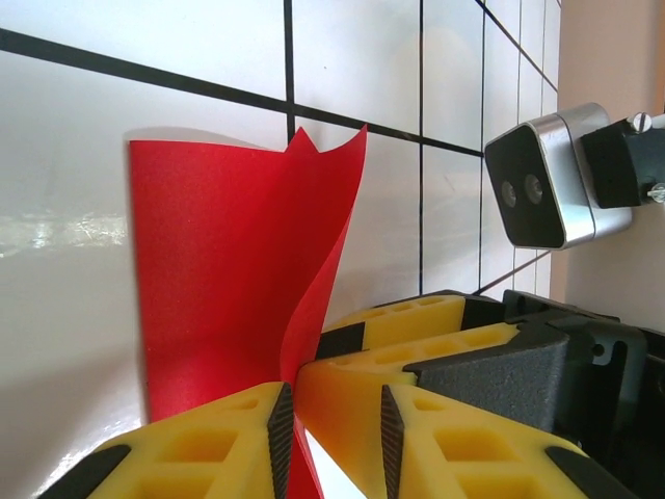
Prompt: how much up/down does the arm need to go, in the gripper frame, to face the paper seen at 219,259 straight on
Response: Up 1.8 centimetres

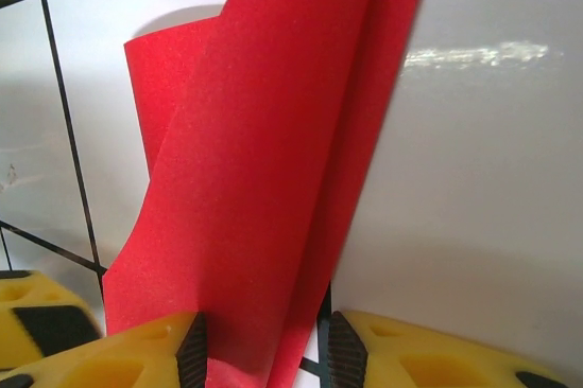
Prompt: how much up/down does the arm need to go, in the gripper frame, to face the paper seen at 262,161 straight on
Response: Up 4.3 centimetres

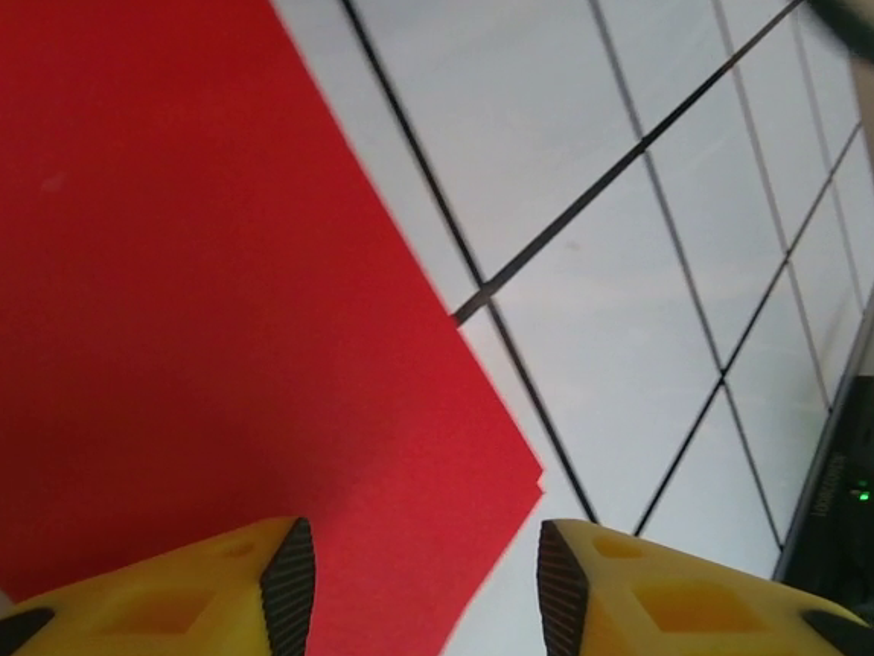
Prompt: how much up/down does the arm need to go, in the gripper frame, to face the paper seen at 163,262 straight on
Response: Up 3.7 centimetres

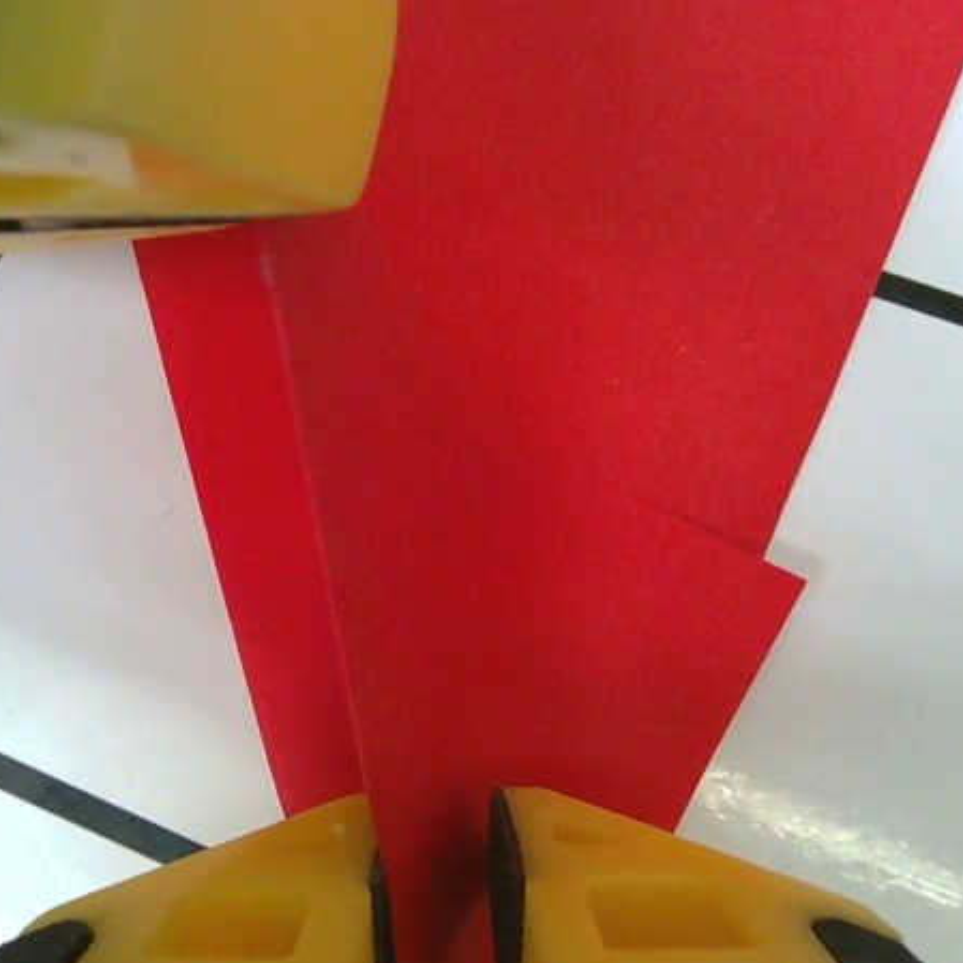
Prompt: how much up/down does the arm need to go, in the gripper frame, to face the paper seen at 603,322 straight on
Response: Up 4.8 centimetres

